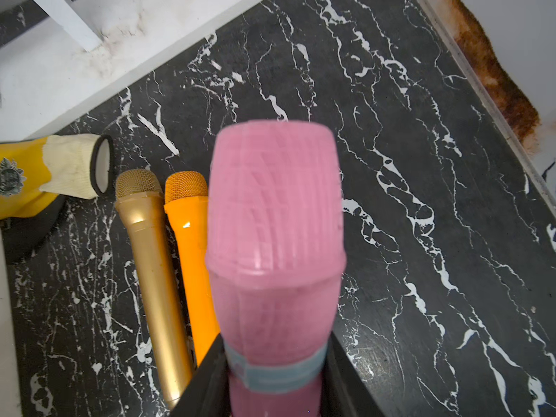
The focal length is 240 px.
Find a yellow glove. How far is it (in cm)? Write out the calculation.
Position in the image: (19, 176)
Edge pixels: (24, 141), (35, 214)
Span in pixels = sqrt((35 - 24)^2 + (214 - 141)^2) = 74 px
Real span ≈ 8.5 cm
Distance from the camera = focal length * real span / span in pixels = 240 * 8.5 / 74 = 27.6 cm
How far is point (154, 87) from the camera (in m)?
0.31
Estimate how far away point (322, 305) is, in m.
0.07
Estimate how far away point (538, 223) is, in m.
0.23
